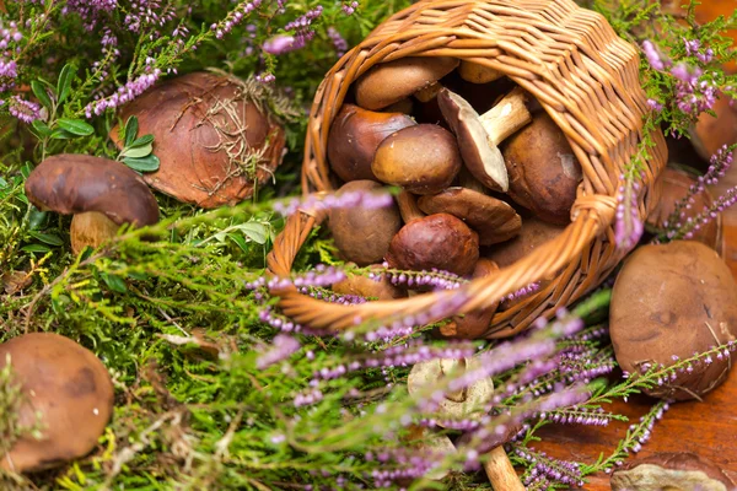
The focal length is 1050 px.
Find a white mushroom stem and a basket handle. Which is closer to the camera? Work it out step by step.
White mushroom stem: pixel (506, 117), depth ≈ 56.8 cm
Basket handle: pixel (453, 300), depth ≈ 49.1 cm
Compare the depths: 49.1 < 56.8
Closer to the camera: basket handle
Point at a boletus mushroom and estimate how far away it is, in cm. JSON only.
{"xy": [209, 136], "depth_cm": 62.1}
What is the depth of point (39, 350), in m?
0.50
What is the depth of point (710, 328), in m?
0.60
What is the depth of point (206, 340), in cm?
54.1
